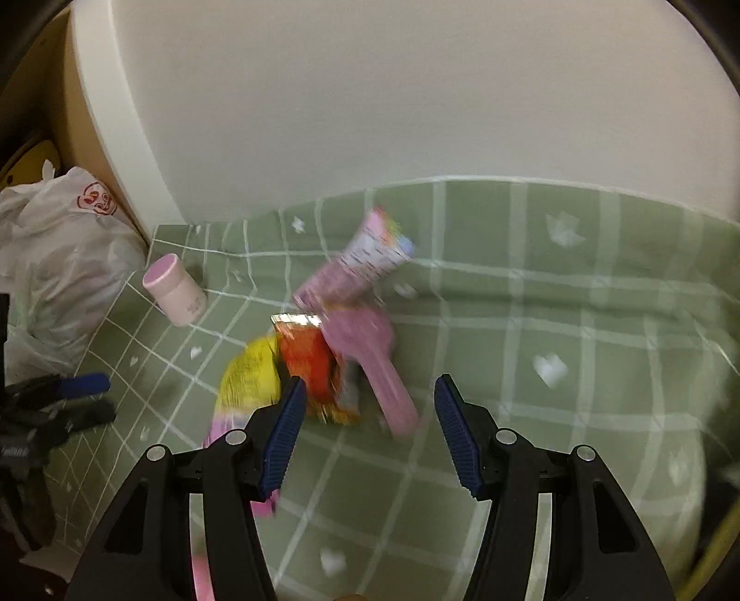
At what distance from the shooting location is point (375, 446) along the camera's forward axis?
160 millimetres

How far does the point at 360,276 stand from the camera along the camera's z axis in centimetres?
18.7

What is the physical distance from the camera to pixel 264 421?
0.266 feet

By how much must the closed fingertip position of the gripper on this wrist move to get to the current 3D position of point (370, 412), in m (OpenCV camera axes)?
(-0.001, 0.028, 0.045)

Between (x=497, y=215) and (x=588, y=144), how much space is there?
7.4 cm

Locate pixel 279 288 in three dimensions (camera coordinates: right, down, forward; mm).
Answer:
(-84, -21, 256)

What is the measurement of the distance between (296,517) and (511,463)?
13.7 cm

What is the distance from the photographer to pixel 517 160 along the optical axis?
0.130 metres

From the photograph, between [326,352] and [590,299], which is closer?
[590,299]

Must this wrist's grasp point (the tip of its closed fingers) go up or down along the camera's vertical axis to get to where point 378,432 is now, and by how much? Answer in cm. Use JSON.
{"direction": "down", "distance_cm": 3.9}

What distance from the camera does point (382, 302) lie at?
0.663ft

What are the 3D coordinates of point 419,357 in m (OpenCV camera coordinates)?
(0.032, 0.030, 0.183)

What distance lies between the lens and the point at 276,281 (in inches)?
10.06

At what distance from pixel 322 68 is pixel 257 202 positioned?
0.145 meters

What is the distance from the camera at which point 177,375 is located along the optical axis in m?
0.218

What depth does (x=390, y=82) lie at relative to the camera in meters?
0.125

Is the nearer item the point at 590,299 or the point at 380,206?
the point at 590,299

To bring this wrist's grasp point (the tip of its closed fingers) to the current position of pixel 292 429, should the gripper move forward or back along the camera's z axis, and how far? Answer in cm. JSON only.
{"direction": "back", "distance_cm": 4.3}

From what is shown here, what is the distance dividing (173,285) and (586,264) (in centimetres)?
32.4

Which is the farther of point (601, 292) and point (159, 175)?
point (159, 175)

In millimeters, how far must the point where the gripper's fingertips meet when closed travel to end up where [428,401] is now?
57

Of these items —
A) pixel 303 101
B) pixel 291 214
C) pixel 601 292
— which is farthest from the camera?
pixel 291 214

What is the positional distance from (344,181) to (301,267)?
0.084 m

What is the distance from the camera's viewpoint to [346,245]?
0.200 m

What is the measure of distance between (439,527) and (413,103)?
0.777 feet

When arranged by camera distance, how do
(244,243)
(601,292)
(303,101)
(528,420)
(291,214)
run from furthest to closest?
1. (244,243)
2. (291,214)
3. (303,101)
4. (528,420)
5. (601,292)

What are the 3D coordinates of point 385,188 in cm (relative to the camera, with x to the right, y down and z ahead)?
(1.0, -7.5, 16.4)
